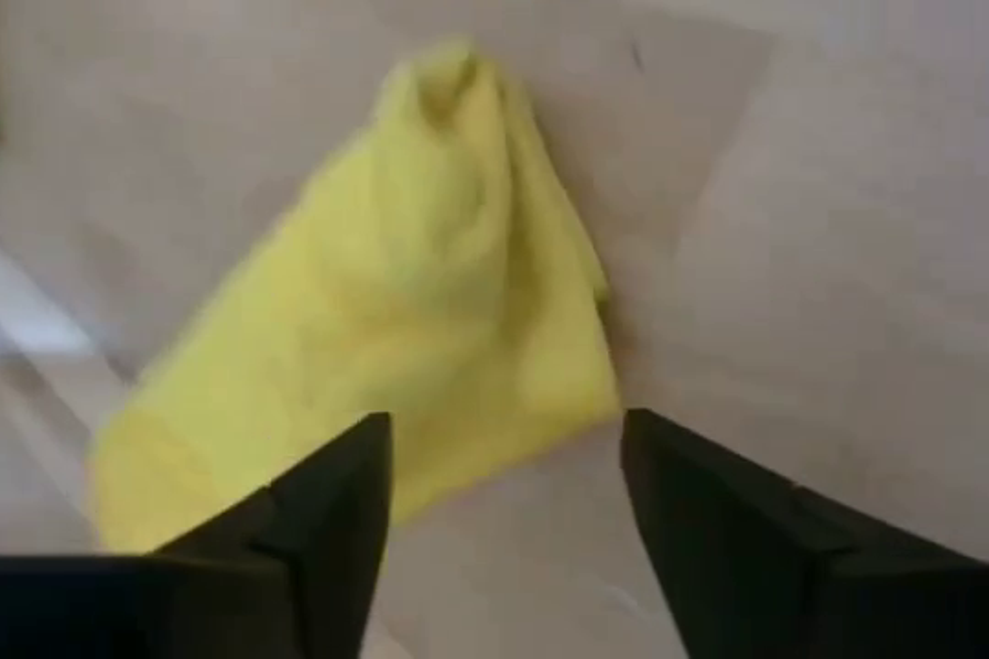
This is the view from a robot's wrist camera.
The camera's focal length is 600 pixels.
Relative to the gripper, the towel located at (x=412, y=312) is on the left.
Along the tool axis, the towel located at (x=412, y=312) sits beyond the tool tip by 4 centimeters.
